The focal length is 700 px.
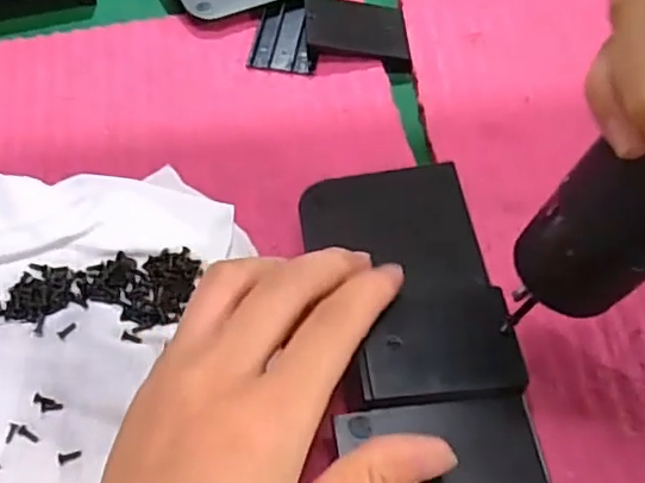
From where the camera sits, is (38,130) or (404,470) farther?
(38,130)

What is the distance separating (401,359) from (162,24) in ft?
0.742

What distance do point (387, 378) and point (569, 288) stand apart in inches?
2.81

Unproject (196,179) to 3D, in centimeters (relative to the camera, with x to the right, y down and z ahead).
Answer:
(-5.9, -2.9, 32.2)

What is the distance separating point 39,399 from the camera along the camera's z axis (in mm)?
267

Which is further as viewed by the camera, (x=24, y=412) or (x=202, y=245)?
(x=202, y=245)

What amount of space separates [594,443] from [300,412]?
0.425ft

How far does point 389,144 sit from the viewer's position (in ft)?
1.121

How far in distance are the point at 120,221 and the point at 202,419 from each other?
122 mm

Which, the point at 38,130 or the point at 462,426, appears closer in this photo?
the point at 462,426

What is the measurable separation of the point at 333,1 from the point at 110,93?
131 millimetres

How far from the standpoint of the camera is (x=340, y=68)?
35.8cm

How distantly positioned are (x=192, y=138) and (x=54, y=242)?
8.3 cm

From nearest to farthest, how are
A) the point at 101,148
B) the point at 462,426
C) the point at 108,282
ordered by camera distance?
the point at 462,426 < the point at 108,282 < the point at 101,148

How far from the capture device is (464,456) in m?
0.250

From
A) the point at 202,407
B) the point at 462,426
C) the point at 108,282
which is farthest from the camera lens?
the point at 108,282

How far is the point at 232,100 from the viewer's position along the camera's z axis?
0.349 m

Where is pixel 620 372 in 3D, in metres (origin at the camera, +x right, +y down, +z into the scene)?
(0.116, 0.051, 0.288)

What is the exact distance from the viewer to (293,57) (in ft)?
1.160

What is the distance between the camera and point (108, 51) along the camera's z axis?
14.11 inches

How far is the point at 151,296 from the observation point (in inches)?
11.41

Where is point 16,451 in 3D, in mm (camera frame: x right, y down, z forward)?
(-115, 78, 259)

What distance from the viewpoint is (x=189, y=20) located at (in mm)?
369
